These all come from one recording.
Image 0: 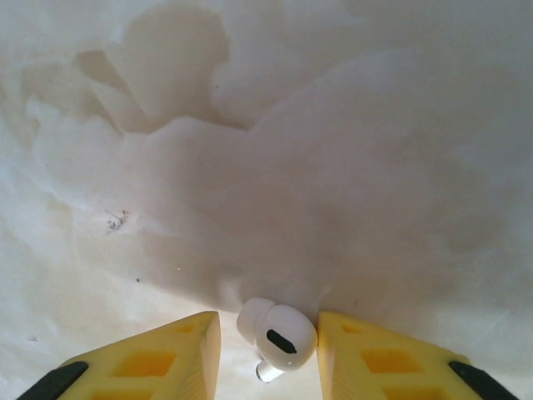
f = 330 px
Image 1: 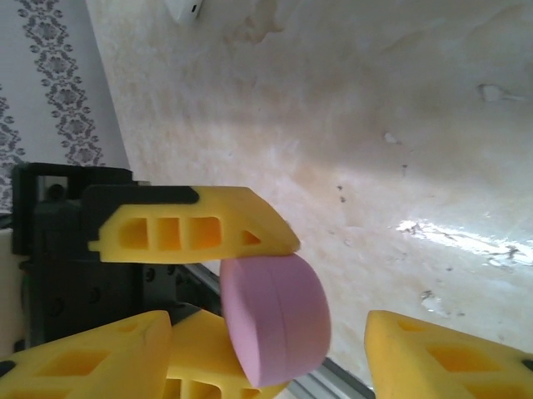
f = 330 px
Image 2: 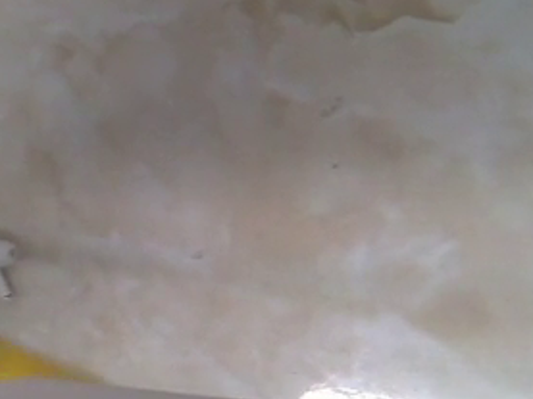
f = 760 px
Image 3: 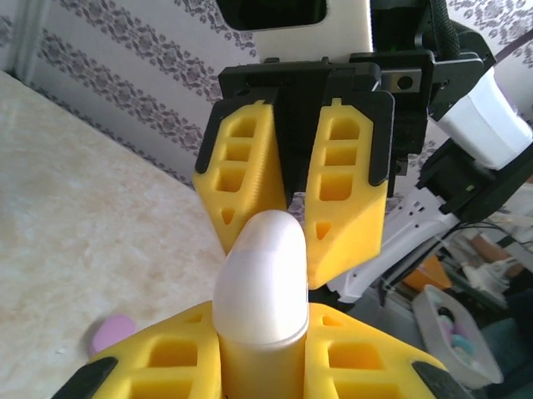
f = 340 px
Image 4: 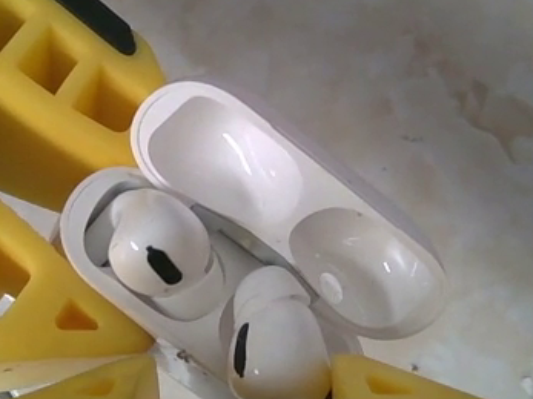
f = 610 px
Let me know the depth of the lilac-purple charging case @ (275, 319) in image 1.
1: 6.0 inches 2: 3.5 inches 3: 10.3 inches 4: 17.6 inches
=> 2: 3.5 inches
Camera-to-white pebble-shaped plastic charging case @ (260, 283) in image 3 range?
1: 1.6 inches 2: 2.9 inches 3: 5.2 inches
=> 2: 2.9 inches
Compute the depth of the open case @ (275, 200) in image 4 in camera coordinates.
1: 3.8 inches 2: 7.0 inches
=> 1: 3.8 inches
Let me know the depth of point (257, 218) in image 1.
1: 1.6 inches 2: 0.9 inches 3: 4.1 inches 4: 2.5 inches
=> 3: 4.1 inches
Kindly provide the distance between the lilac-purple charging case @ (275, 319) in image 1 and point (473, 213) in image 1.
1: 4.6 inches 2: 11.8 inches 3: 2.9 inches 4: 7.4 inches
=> 1: 4.6 inches
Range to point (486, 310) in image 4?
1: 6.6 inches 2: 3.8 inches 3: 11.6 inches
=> 3: 11.6 inches
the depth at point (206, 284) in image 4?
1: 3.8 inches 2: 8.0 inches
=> 1: 3.8 inches
